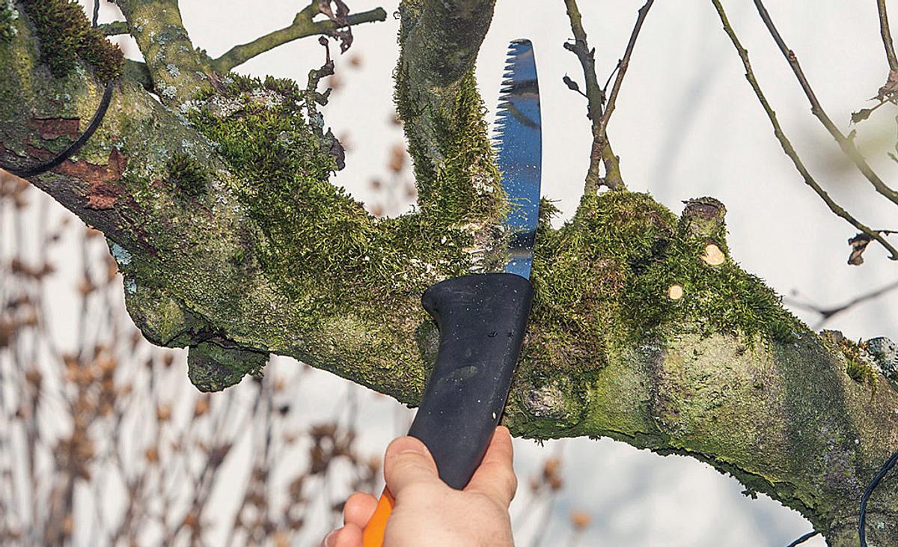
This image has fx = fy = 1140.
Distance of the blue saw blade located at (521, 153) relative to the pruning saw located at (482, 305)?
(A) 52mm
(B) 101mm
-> (B) 101mm
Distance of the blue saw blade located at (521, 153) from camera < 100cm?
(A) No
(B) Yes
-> (B) Yes
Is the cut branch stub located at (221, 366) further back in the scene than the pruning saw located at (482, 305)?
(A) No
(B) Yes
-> (B) Yes
